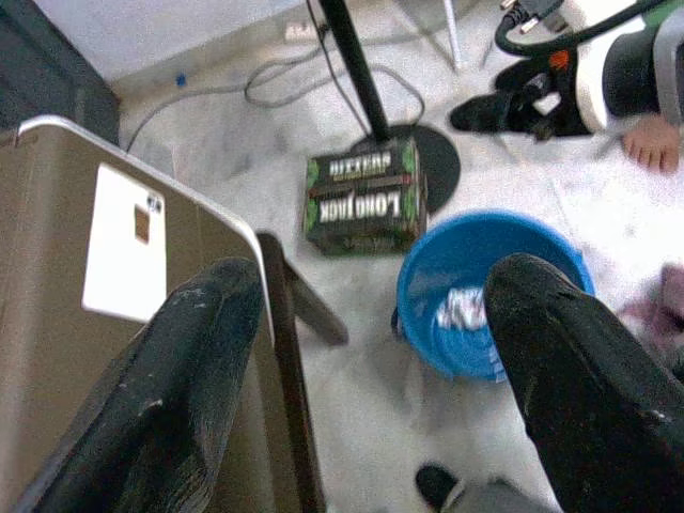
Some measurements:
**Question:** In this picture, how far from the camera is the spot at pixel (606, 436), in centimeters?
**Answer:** 6.1 cm

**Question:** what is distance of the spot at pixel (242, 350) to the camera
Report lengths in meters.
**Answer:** 0.090 m

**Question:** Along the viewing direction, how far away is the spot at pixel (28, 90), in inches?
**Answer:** 36.7 in

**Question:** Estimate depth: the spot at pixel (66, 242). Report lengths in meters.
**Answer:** 0.225 m

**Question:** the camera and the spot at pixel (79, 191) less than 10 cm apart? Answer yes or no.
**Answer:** no

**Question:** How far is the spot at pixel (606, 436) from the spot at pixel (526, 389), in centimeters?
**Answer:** 2.3 cm

